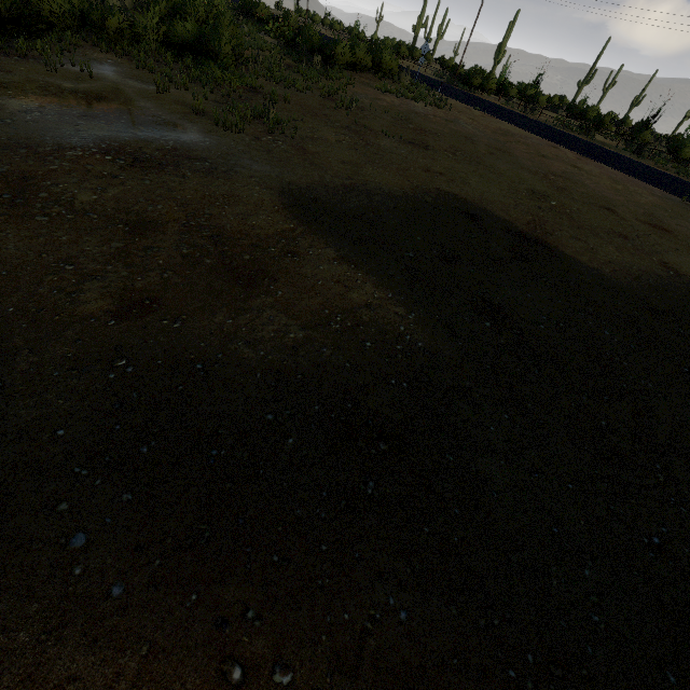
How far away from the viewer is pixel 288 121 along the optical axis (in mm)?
11242

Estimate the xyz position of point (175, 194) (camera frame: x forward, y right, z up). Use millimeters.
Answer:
(5887, -2897, 2566)

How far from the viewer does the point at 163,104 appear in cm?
992

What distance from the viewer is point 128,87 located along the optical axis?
10.4m

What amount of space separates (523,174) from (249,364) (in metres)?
14.0

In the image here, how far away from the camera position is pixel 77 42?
1276 centimetres

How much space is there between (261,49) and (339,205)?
22.6 m

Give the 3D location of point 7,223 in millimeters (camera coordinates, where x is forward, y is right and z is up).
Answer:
(4355, -4267, 1531)

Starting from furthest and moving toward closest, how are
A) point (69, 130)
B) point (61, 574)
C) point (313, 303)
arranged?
point (69, 130) > point (313, 303) > point (61, 574)

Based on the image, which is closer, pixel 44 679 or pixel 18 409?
pixel 44 679

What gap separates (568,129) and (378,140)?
1047 inches

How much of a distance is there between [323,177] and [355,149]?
3.47m

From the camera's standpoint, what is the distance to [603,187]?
1444 cm

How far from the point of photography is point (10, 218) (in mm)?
4445

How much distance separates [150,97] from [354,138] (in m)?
6.21

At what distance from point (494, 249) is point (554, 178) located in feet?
30.9

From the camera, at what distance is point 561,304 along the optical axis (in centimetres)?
611

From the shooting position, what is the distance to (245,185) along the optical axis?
21.8 ft

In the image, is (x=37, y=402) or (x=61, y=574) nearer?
(x=61, y=574)

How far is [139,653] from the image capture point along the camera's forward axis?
1.87 meters

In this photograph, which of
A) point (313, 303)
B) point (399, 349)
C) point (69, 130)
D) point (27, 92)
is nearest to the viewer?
point (399, 349)

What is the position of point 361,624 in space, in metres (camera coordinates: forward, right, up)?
(2.18, 0.11, -1.76)

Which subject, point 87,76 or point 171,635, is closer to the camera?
point 171,635
